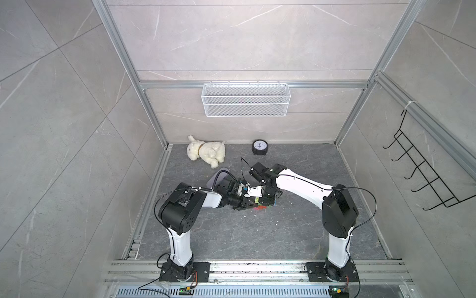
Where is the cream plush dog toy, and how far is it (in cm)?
(212, 153), 103.0 cm
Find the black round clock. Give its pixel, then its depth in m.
(259, 147), 1.178 m
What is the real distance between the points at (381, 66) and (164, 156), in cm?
129.3
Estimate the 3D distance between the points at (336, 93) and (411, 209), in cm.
64.5
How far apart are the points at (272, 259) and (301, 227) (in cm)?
20.5
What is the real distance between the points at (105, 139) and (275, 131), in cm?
91.0
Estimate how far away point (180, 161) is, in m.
1.138
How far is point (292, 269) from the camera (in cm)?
76.4
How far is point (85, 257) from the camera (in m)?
0.649
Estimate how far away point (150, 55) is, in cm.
84.2
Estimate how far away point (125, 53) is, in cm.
81.5
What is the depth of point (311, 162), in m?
1.134
